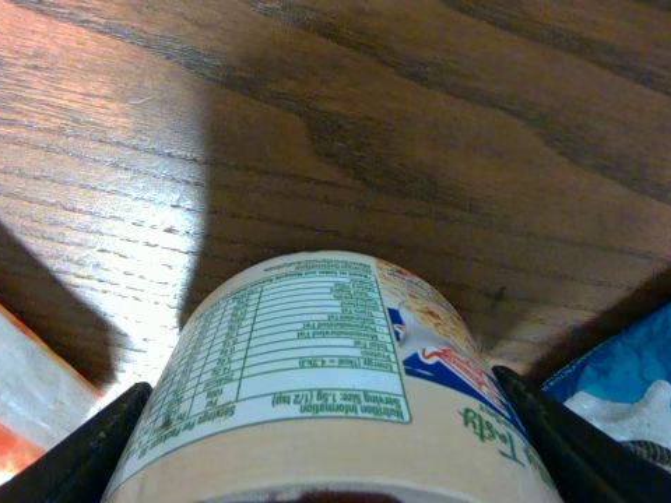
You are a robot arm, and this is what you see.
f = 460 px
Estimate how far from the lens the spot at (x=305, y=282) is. Close to 8.4 centimeters.
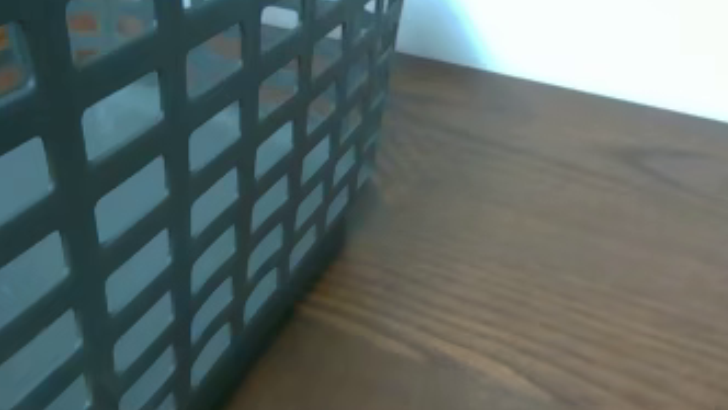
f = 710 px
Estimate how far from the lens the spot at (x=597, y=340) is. Close to 34.9 centimeters.
